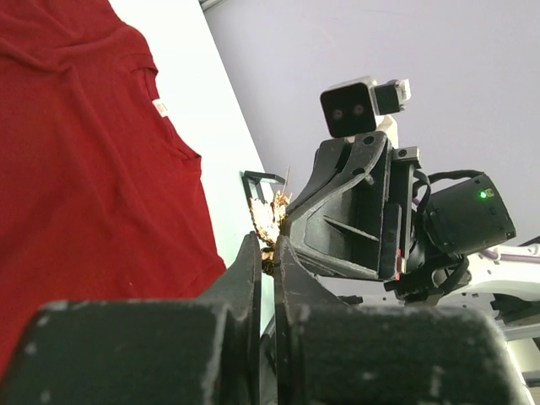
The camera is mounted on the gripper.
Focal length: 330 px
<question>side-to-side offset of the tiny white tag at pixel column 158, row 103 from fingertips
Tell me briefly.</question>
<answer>Around 0.158 meters to the left.</answer>
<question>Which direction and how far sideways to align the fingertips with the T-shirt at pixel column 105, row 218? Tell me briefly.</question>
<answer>0.160 meters to the left, roughly.</answer>
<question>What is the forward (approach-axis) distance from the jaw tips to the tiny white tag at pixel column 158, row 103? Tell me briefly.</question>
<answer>0.323 meters.</answer>
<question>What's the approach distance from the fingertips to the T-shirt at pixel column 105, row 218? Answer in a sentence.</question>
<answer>The T-shirt at pixel column 105, row 218 is 0.112 meters ahead.</answer>
